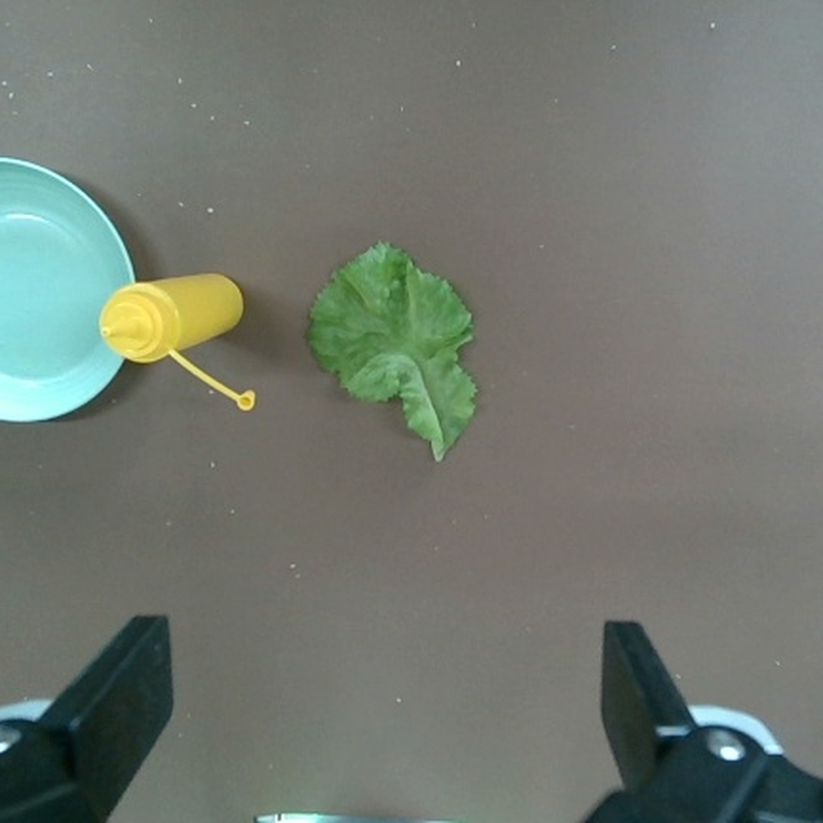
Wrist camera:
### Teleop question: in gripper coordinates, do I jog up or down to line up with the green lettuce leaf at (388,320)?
up

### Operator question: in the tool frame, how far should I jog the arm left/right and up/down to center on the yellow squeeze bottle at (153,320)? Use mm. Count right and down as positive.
[-155, -58]

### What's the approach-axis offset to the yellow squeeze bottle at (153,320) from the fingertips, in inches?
11

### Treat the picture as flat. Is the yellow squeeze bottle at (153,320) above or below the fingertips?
above

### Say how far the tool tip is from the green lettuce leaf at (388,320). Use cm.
41

